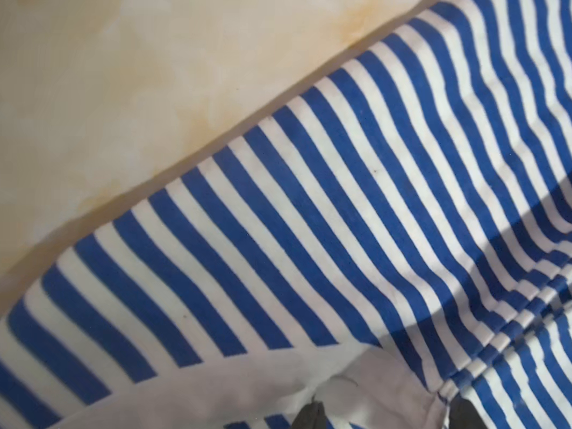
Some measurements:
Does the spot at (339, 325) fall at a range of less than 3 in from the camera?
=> No
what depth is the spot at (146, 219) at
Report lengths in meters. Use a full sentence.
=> From where the picture was taken, the spot at (146, 219) is about 0.103 m away.
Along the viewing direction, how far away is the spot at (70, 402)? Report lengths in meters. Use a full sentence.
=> The spot at (70, 402) sits 0.104 m from the camera.
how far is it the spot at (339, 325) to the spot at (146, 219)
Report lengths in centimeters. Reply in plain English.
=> Straight-line distance, the spot at (339, 325) to the spot at (146, 219): 5.8 cm.
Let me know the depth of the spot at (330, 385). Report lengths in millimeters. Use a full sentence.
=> The distance from the camera to the spot at (330, 385) is 107 mm.
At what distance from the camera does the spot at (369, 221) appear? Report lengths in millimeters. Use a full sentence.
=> The range from the camera to the spot at (369, 221) is 105 mm.
